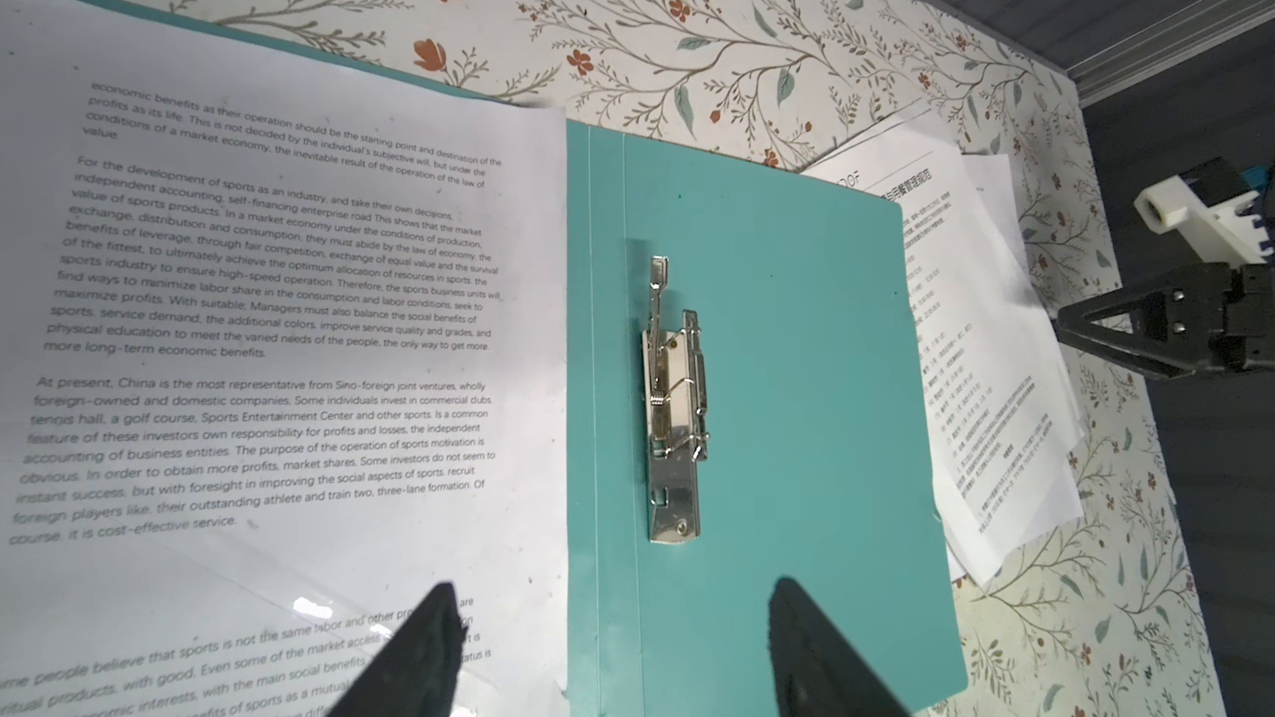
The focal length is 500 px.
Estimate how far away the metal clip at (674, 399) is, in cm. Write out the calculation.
True size ≈ 3.3 cm
Opposite edges: (645, 400), (706, 398)
Size in pixels = √((706 − 645)² + (400 − 398)²) = 61 px
Depth = focal length × true size ÷ size in pixels = 500 × 3.3 ÷ 61 = 27.0 cm
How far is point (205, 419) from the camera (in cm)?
17.8
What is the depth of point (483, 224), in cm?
23.6
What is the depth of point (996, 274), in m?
0.432
